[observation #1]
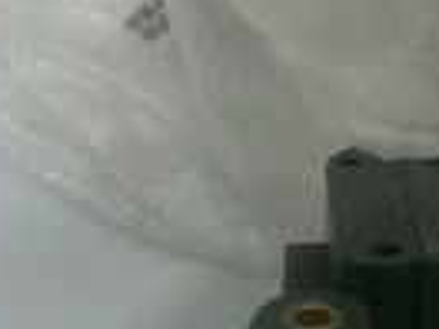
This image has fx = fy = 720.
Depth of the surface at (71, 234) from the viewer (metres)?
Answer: 0.121
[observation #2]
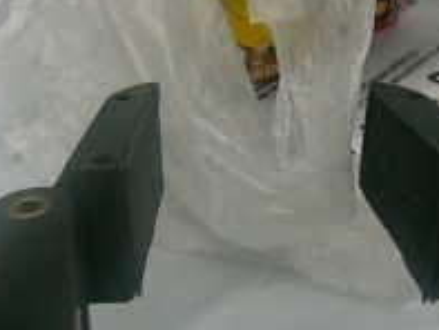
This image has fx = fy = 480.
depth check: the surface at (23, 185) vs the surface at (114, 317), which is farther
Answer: surface at (23, 185)
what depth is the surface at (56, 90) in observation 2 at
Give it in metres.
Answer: 0.192
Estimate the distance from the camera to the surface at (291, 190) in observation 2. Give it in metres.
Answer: 0.136
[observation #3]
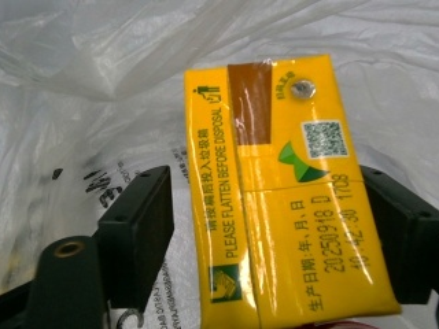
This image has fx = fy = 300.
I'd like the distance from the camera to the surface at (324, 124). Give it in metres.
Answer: 0.071
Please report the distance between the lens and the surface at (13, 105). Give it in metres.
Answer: 0.139
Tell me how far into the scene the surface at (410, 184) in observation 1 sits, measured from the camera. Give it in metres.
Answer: 0.095
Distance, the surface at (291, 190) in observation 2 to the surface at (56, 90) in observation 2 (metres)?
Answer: 0.108
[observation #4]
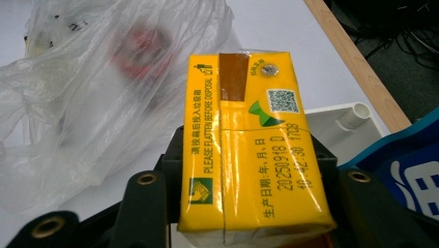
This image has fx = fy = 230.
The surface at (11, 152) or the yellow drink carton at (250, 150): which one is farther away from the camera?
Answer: surface at (11, 152)
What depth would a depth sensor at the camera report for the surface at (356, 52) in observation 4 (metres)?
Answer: 0.397
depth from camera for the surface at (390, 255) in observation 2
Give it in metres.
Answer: 0.172
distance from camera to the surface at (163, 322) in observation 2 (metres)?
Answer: 0.153
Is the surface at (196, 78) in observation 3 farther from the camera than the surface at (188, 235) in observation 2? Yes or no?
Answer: no
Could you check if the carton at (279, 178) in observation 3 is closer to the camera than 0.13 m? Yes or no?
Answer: yes
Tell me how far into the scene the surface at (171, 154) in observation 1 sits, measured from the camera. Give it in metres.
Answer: 0.114
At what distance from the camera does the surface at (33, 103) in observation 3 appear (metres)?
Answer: 0.145
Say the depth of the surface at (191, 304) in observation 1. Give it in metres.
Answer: 0.115
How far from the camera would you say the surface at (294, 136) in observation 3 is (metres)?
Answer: 0.070
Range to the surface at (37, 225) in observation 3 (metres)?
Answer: 0.146
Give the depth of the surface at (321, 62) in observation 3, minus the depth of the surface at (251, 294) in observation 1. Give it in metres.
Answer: -0.028
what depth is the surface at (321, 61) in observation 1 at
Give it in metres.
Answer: 0.110
